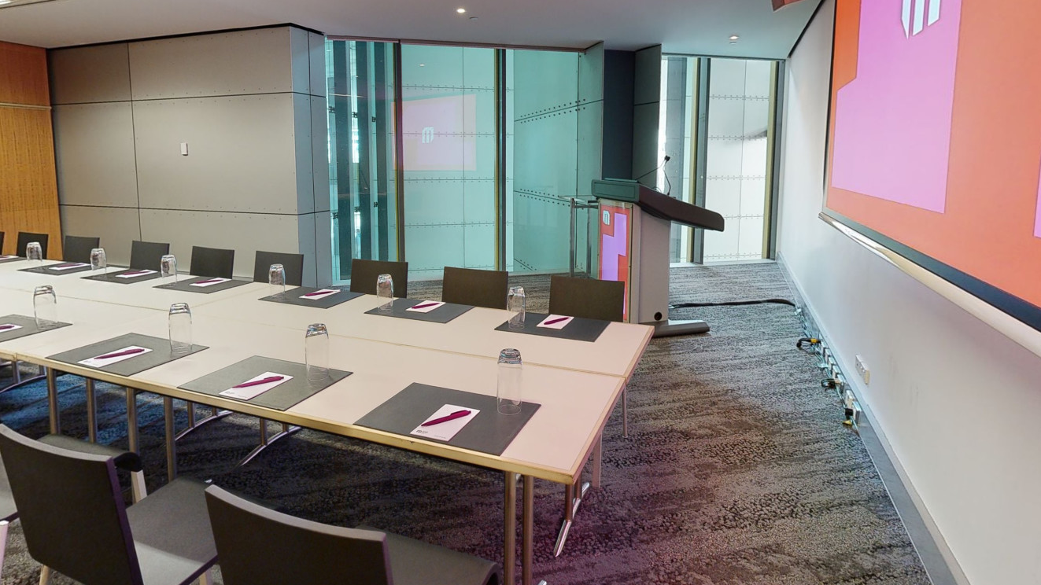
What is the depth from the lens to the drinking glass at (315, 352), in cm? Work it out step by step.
Edges: (317, 323), (317, 389)
Actual span across the view ≈ 24.6 cm
Span in pixels = 389 - 323 = 66 px
Focal length ≈ 570 px
Distance from the camera = focal length × actual span / span in pixels = 570 × 24.6 / 66 = 212.5 cm
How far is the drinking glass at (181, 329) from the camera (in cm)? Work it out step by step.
Edges: (179, 302), (181, 356)
Actual span across the view ≈ 22.5 cm
Span in pixels = √((181 - 179)² + (356 - 302)²) = 54 px
Distance from the camera = focal length × actual span / span in pixels = 570 × 22.5 / 54 = 237.5 cm
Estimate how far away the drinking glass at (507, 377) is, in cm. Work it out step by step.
Edges: (509, 348), (509, 414)
Actual span across the view ≈ 21.4 cm
Span in pixels = 414 - 348 = 66 px
Distance from the camera = focal length × actual span / span in pixels = 570 × 21.4 / 66 = 184.8 cm
